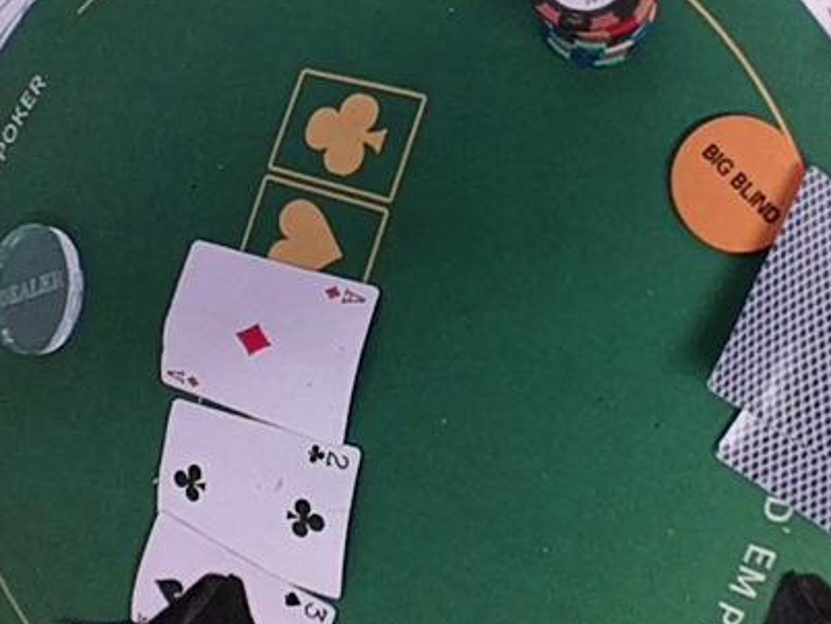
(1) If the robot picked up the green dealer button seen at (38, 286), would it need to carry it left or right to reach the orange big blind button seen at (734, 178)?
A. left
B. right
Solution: B. right
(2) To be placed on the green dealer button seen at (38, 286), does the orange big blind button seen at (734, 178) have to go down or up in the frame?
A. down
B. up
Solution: A. down
